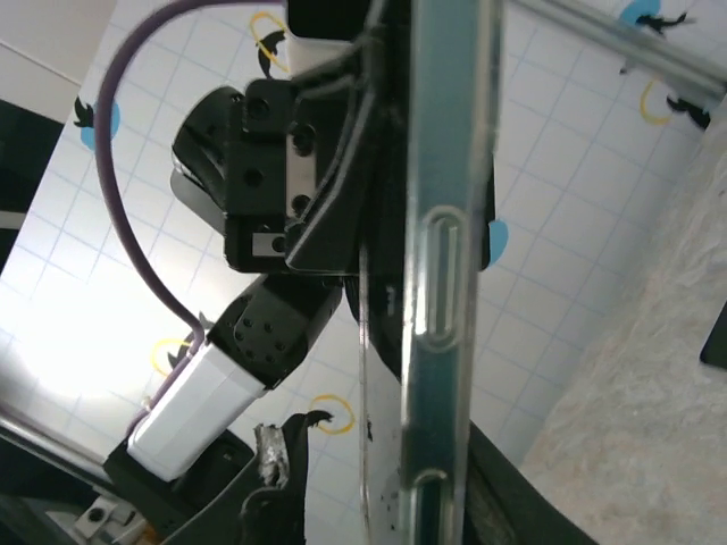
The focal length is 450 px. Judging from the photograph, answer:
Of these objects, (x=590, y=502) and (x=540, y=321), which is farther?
(x=540, y=321)

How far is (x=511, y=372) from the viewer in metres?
0.737

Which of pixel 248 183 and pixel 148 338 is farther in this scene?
pixel 148 338

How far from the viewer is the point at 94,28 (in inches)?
76.20

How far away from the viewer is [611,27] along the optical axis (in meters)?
0.678

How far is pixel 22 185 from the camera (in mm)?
2007

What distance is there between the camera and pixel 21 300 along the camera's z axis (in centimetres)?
79.4

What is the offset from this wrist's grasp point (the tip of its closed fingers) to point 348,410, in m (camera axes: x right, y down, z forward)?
(-0.035, 0.199, 0.660)

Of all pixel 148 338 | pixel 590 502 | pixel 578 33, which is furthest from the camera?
pixel 148 338

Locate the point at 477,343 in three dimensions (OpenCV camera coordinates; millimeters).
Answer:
(182, 117, 739)

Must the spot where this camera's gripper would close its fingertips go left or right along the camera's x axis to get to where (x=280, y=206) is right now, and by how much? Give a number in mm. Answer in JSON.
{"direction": "left", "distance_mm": 34}

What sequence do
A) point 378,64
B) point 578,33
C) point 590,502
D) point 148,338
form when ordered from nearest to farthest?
point 378,64 < point 590,502 < point 578,33 < point 148,338

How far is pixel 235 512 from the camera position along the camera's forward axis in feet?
0.188

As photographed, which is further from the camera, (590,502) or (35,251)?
(35,251)

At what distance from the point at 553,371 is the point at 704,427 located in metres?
0.341

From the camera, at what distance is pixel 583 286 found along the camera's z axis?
2.376 ft

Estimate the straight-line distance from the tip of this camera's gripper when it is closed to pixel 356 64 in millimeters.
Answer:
82

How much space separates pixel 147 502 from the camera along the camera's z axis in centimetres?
38.9

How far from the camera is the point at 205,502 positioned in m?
0.409

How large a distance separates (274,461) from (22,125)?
2.532 m

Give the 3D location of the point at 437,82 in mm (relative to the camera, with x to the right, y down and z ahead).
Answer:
(10, -26, 61)

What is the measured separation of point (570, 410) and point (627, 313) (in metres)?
0.155

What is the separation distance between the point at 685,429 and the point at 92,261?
88.0 cm

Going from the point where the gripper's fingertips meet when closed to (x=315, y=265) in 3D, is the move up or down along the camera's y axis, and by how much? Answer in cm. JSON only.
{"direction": "up", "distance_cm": 3.7}

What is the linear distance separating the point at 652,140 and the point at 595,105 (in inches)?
4.22

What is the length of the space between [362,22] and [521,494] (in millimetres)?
163

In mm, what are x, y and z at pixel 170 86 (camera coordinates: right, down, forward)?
(-335, -317, 750)
